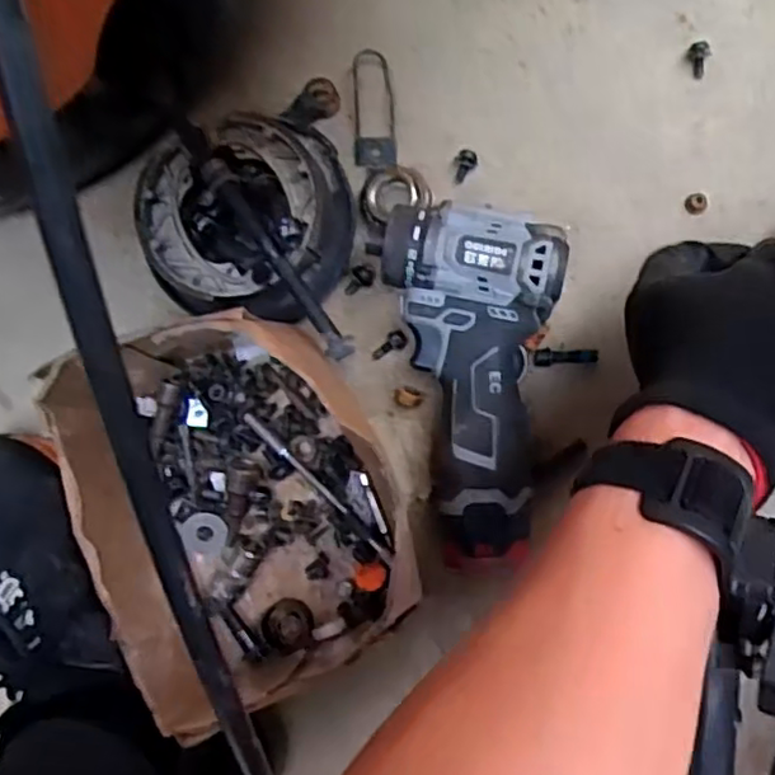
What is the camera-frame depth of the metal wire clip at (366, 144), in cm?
49.0
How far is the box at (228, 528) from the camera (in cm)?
44.1
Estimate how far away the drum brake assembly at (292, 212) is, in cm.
46.4
